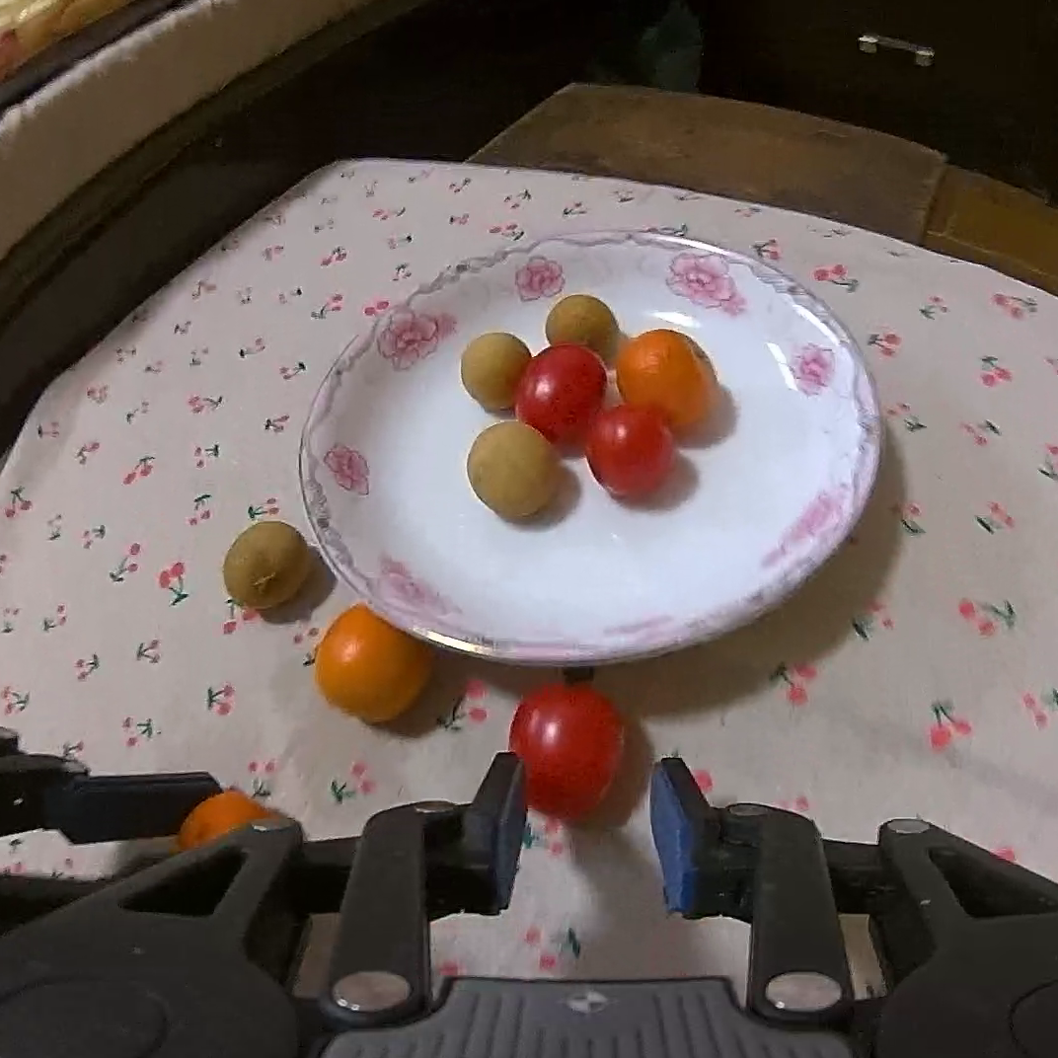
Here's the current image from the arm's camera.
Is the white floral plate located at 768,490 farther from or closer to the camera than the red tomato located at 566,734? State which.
Farther.
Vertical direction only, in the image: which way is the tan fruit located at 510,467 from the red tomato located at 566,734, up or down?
Up.
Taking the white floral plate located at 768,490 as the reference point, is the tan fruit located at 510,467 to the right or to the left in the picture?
Left.
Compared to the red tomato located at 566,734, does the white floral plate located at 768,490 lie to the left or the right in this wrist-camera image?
Right.
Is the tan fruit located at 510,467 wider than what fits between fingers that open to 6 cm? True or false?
False.
